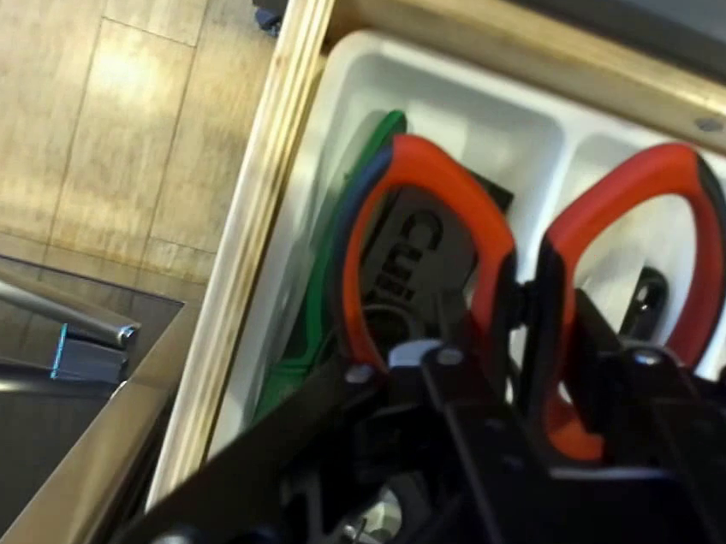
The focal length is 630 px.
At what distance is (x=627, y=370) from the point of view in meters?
0.122

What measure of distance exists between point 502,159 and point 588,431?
0.158 metres

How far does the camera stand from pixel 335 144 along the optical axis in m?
0.257

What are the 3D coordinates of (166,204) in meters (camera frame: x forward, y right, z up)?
(1.032, -0.317, 0.111)

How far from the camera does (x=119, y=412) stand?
1.447 feet

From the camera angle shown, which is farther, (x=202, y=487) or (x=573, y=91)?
(x=573, y=91)

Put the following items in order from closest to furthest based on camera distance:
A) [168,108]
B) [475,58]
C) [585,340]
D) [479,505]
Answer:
[479,505]
[585,340]
[475,58]
[168,108]

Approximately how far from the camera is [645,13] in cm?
18.6

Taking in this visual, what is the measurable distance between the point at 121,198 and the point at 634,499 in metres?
1.036

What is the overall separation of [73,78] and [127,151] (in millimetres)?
134

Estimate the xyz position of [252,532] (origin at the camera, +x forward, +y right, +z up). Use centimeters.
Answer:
(8.6, -1.5, -3.5)

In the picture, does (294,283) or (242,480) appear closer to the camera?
(242,480)

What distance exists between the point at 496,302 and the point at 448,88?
136 mm

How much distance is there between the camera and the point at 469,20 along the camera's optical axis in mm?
208

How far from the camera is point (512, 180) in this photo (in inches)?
10.61

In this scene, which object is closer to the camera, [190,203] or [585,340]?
[585,340]

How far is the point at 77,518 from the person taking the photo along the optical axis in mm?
331

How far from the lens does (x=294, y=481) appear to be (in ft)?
0.315

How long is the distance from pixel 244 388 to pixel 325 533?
12.8 cm

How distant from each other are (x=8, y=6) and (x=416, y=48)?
37.84 inches

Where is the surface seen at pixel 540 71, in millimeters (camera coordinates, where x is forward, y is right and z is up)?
(229, 66, 75)

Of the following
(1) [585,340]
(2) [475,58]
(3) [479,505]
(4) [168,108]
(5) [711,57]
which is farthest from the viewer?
(4) [168,108]

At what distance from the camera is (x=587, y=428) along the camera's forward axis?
0.142 meters
